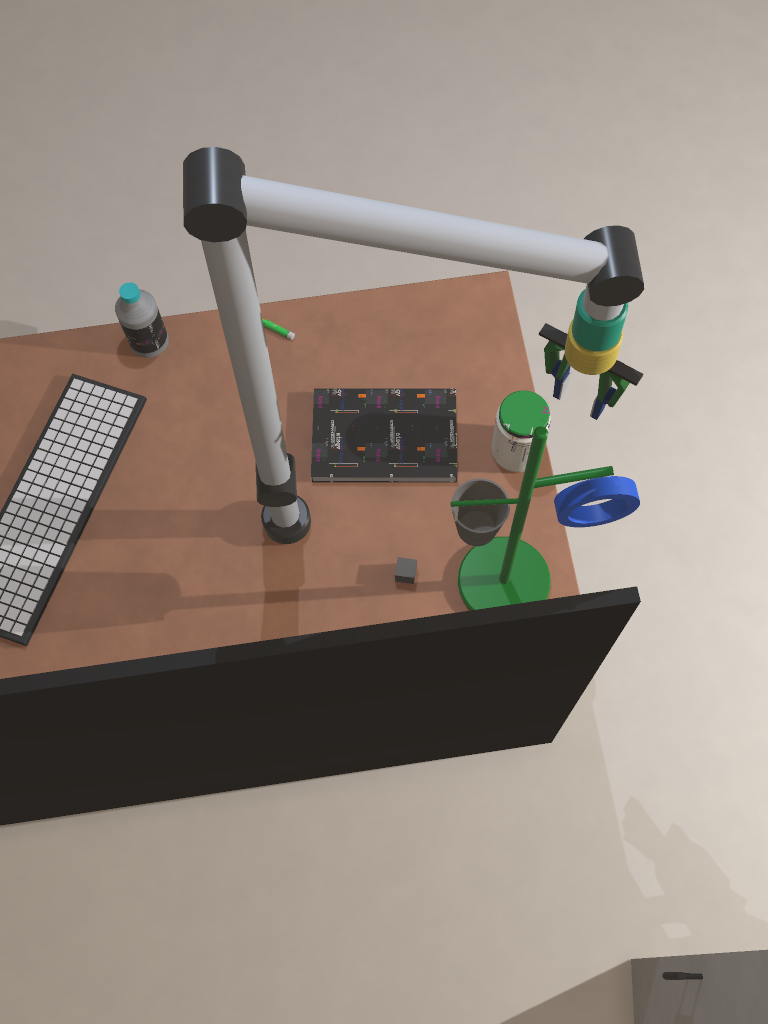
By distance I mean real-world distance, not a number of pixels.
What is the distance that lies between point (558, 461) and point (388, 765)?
75.0cm

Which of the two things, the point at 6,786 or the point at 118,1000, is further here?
the point at 118,1000

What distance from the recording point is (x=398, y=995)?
2.06 metres

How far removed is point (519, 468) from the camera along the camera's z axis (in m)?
1.75

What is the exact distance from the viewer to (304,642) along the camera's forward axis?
137.5 centimetres

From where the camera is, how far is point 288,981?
207.6 cm

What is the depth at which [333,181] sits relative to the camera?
9.020ft

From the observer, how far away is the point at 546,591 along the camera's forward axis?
1.69 metres

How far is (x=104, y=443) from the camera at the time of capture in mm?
1786

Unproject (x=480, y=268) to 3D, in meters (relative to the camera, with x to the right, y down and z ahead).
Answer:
(0.225, -0.567, 2.648)

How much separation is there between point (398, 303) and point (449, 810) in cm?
97.2

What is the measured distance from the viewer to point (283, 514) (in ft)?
5.45

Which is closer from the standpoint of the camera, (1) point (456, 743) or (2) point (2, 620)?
(2) point (2, 620)

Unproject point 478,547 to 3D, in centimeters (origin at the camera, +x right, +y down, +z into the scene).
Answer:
(14.2, 5.3, 171.3)

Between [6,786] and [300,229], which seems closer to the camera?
[300,229]

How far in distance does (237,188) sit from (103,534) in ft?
2.85

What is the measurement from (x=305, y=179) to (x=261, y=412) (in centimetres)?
155.3
